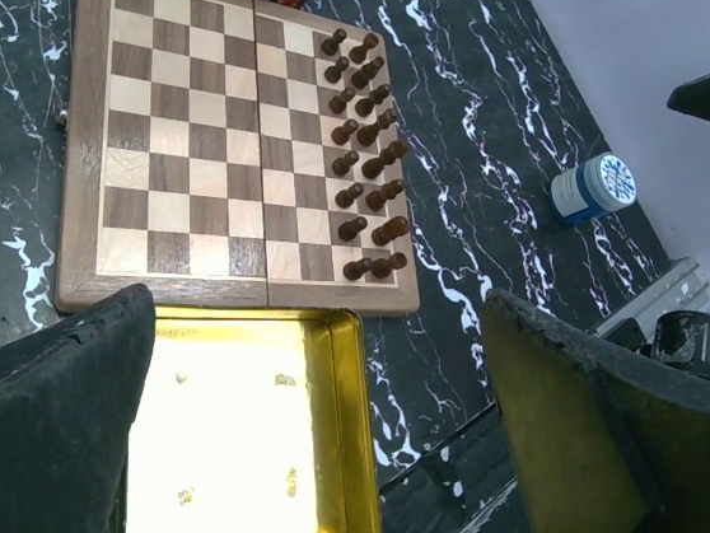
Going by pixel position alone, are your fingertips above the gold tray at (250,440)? Yep
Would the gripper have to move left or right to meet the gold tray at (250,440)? Left
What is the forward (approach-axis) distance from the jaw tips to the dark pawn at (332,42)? 38.2 centimeters
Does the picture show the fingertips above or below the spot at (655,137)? Below
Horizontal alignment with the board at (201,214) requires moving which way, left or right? Left
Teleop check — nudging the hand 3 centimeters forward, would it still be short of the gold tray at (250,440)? Yep
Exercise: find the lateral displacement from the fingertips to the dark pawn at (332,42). Right: 1.0 centimeters
